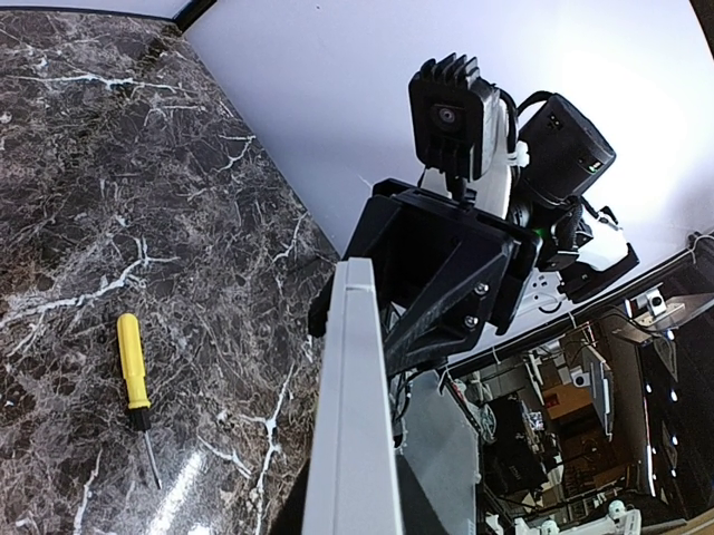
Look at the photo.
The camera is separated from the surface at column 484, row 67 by 23.6 in.
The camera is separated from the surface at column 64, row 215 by 10.9 in.
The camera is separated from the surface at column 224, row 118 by 23.5 in.
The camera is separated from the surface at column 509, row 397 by 140.3 in.
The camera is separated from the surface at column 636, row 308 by 28.6 in.
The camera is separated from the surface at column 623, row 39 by 19.8 in.
